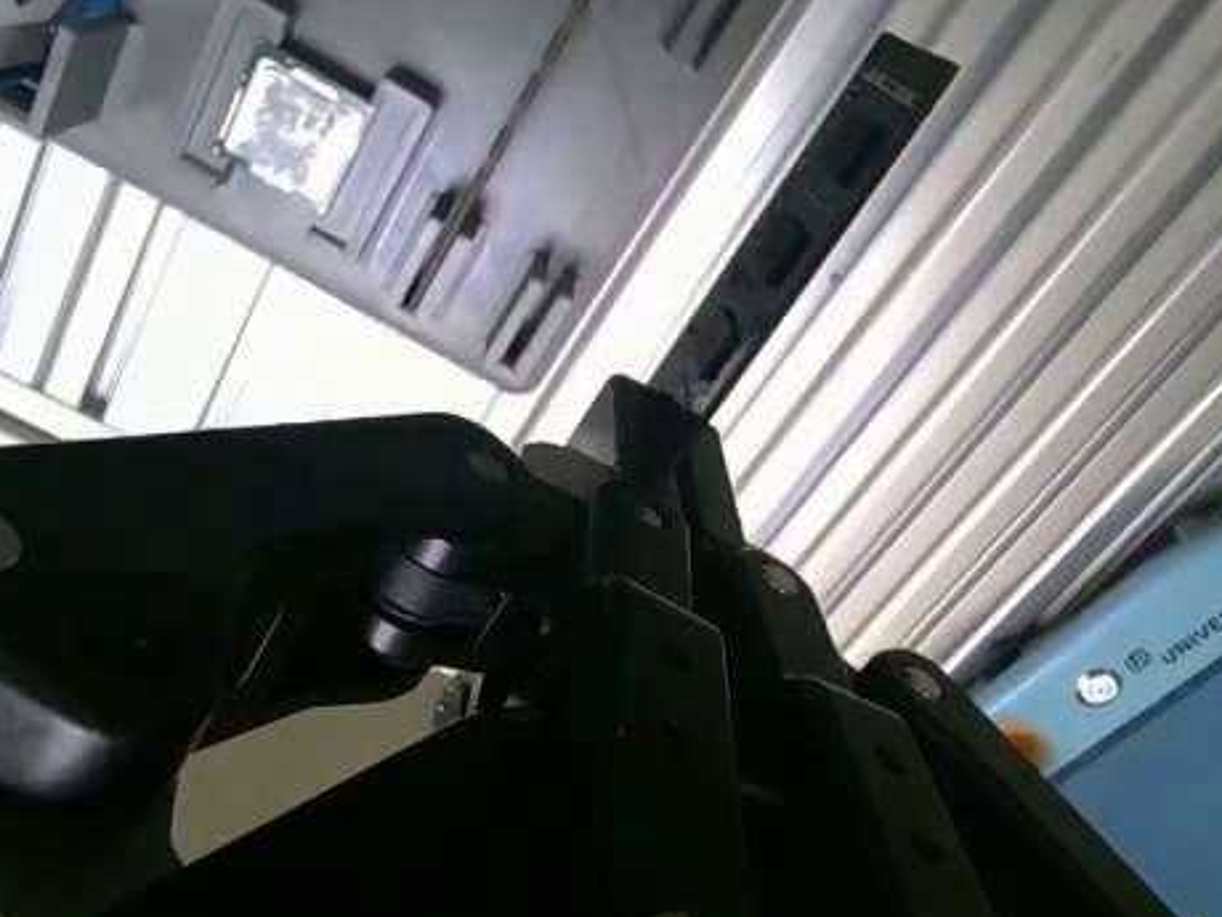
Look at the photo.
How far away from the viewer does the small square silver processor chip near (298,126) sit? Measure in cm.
30.9 centimeters
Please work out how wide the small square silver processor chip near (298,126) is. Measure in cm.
3.6 centimeters
